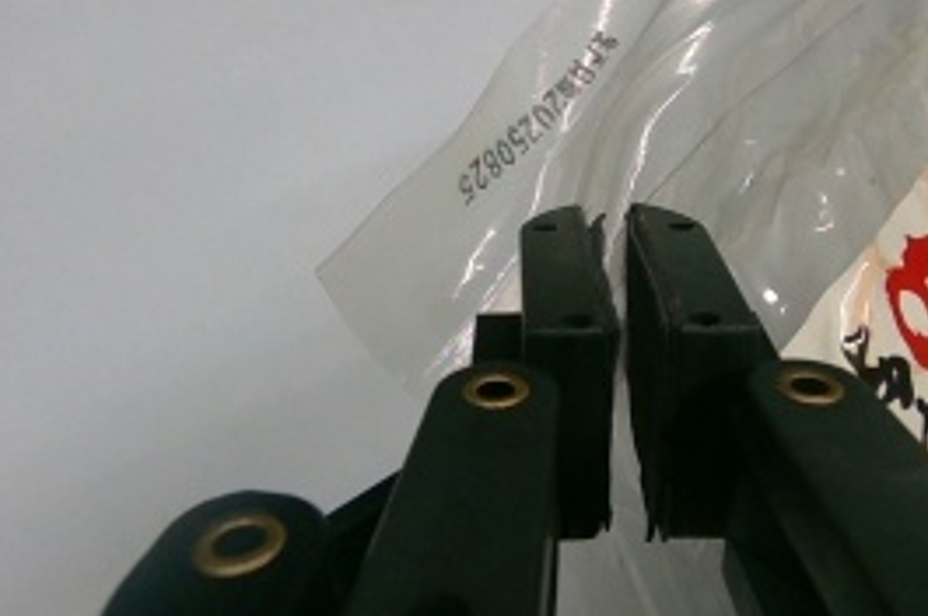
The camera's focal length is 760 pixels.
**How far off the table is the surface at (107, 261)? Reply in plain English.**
Its height is 0.0 inches.

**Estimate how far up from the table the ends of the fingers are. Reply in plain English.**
I'd estimate 4.6 inches.

